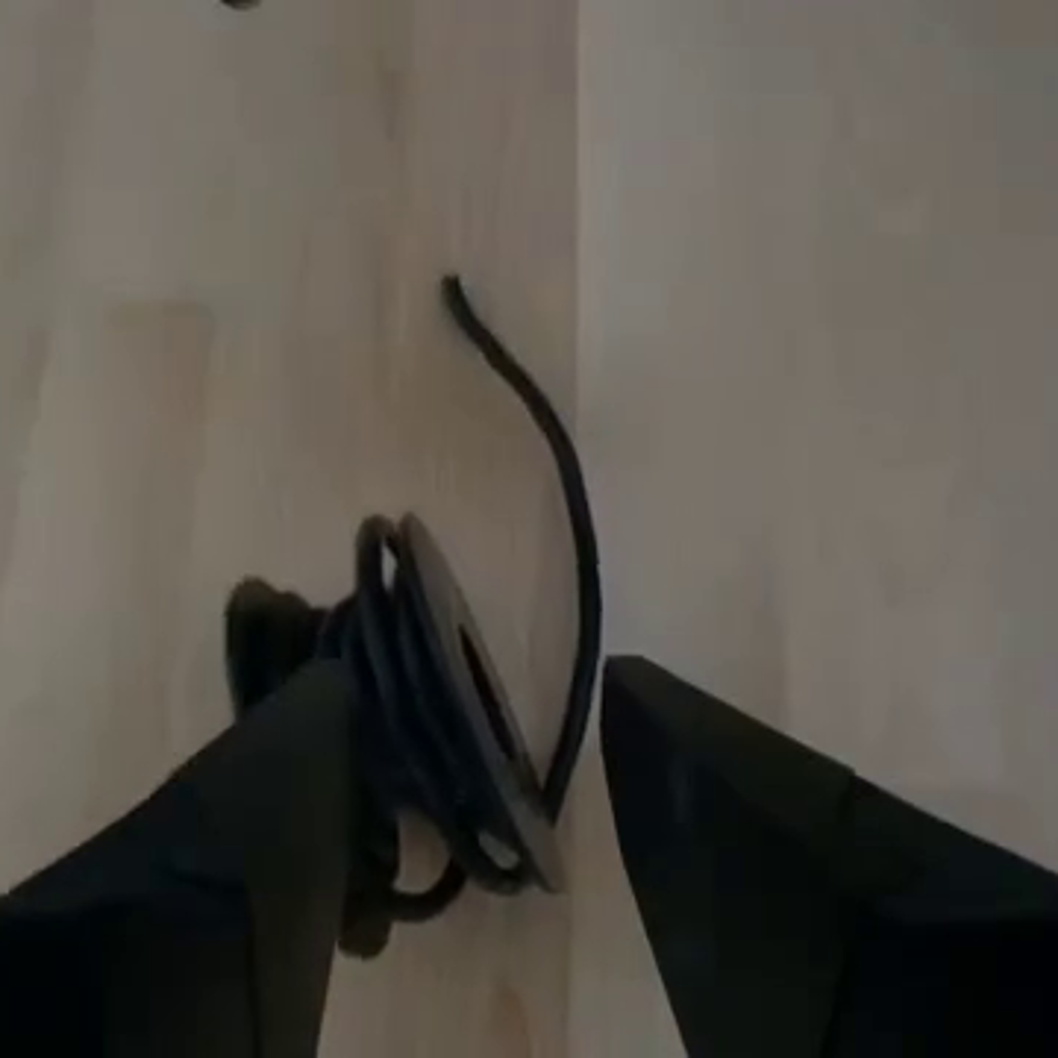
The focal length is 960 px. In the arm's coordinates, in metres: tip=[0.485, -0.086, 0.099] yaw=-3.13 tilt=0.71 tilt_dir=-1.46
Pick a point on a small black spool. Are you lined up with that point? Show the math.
Small black spool: at (448, 768)
Going straight down, the gripper lands at: (481, 746)
Gap right in the image ≈ -0.005 m
Gap up in the image ≈ -0.003 m
Image right, in the arm's axes = (cos(yaw), sin(yaw)) = (cos(-3.13), sin(-3.13)) = (-1.000, -0.012)
Image up, in the arm's axes = (-sin(yaw), cos(yaw)) = (0.012, -1.000)
Move = gap right · image right + gap up · image up = -0.005 · (-1.000, -0.012) + (-0.003) · (0.012, -1.000) = (0.005, 0.003) m
New position = tip + move = (0.485, -0.086) + (0.005, 0.003) = (0.490, -0.083) m
Length of the move = √(0.005² + 0.003²) = 0.006 m
Lined up (within 0.02 m)? 0.006 < 0.02, so yes
